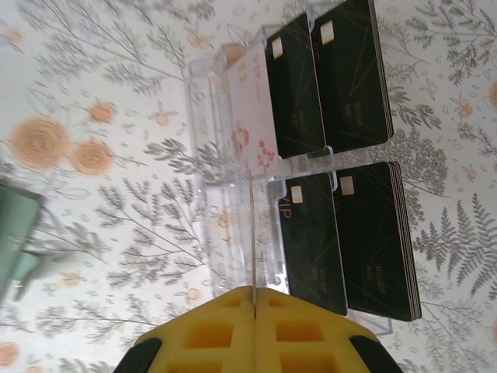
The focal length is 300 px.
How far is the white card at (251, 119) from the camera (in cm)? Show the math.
Real size ≈ 8.6 cm
Endpoints: (243, 56), (259, 174)
Size in the image = √((259 − 243)² + (174 − 56)²) = 119 px
Distance = focal length × real size / size in the image = 300 × 8.6 / 119 = 21.7 cm
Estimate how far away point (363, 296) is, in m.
0.177
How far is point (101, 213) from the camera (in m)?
0.244
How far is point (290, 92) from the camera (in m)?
0.198
